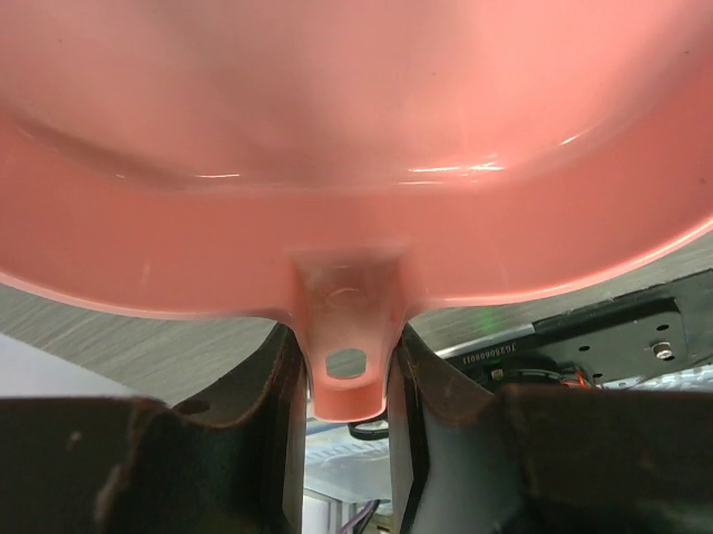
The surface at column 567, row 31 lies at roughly 79 mm from the camera.
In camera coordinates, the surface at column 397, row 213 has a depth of 101 mm.
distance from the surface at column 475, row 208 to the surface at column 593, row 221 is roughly 25 mm
